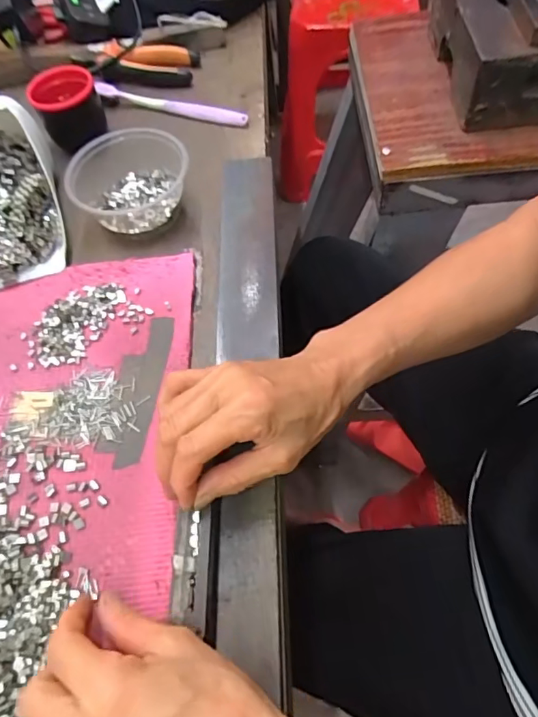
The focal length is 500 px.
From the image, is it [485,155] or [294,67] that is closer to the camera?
[485,155]

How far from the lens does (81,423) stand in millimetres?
365

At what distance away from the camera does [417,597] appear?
528mm

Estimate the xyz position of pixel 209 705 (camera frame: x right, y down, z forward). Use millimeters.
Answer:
(-26, 154, 223)

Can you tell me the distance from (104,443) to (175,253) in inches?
6.98

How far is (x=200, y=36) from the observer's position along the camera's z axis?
1.958ft

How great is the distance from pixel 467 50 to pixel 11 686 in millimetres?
651

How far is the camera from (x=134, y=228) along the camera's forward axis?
1.473 feet

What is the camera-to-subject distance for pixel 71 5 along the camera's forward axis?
60.4cm

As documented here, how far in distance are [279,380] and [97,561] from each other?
0.165m

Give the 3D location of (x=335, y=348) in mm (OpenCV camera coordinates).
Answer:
(44, -6, 329)

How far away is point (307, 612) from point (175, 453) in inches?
13.43

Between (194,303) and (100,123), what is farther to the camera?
(100,123)

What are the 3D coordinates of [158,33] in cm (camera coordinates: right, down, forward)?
(-12.8, -37.6, 58.3)

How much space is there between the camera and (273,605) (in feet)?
0.996

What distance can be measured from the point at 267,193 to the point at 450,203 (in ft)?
0.765

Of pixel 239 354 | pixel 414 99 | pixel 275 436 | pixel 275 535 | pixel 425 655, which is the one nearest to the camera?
pixel 275 436

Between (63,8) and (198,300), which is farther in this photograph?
(63,8)

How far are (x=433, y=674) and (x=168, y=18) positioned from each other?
0.749 meters

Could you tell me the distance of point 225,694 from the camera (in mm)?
228

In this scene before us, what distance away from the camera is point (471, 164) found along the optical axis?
0.528 metres

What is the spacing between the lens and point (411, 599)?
528 mm

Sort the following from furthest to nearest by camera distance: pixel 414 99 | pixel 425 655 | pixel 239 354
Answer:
pixel 414 99 → pixel 425 655 → pixel 239 354
